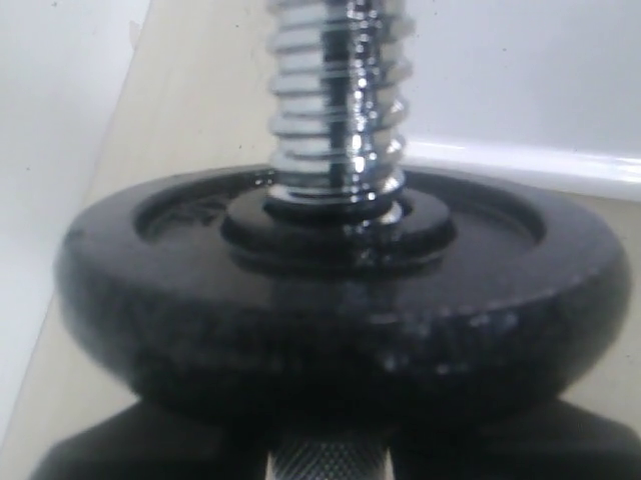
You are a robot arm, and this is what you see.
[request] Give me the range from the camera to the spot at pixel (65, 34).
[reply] Estimated at 34.7 centimetres.
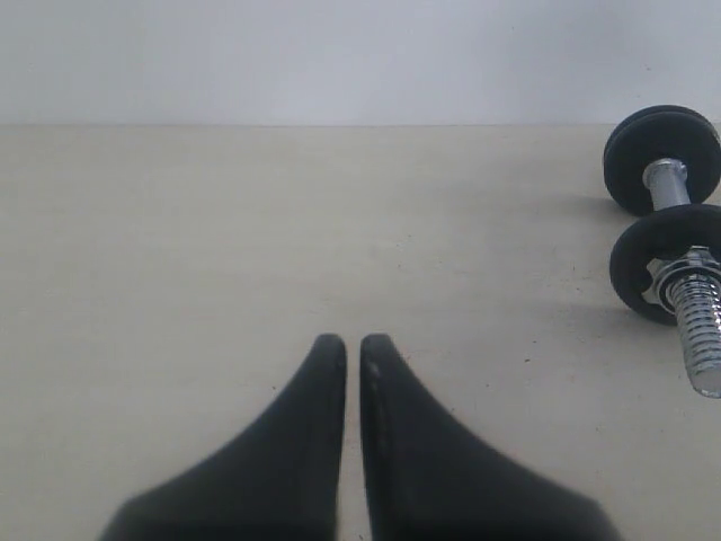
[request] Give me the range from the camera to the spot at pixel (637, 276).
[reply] Estimated at 35.4 centimetres.
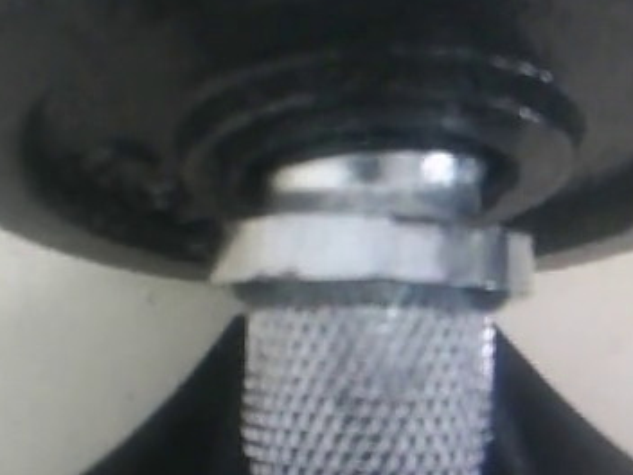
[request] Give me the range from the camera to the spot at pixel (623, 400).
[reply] Estimated at 14.3 centimetres.
